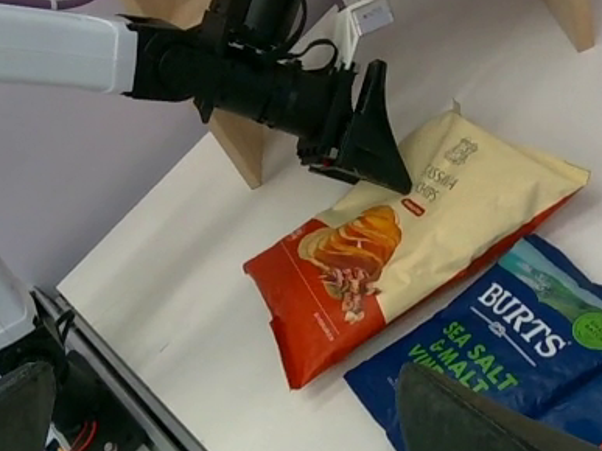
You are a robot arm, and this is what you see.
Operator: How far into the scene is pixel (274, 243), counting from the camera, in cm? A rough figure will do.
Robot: approximately 69 cm
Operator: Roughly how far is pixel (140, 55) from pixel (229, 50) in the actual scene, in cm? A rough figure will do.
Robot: approximately 8 cm
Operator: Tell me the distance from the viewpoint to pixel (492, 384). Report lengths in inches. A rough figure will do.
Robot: approximately 17 in
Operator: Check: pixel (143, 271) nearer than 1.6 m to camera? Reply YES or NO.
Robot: YES
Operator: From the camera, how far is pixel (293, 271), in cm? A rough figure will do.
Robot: approximately 58 cm
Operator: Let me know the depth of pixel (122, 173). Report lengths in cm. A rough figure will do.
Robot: approximately 92 cm
